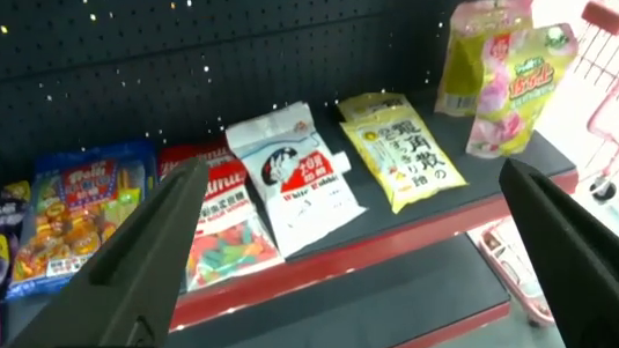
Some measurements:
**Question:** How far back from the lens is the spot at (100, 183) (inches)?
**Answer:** From the viewpoint of this photo, the spot at (100, 183) is 22.0 inches away.

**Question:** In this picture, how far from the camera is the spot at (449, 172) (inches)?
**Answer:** The z-distance from the camera to the spot at (449, 172) is 23.1 inches.

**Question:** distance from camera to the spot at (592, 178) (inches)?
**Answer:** The image puts the spot at (592, 178) at a depth of 46.2 inches.

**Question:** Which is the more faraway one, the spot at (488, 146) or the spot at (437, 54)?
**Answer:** Comparing the spot at (437, 54) and the spot at (488, 146), the more distant object is the spot at (437, 54).

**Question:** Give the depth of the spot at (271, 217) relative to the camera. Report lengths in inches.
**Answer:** The image puts the spot at (271, 217) at a depth of 20.9 inches.

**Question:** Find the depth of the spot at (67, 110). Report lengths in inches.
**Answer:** The distance from the camera to the spot at (67, 110) is 22.4 inches.

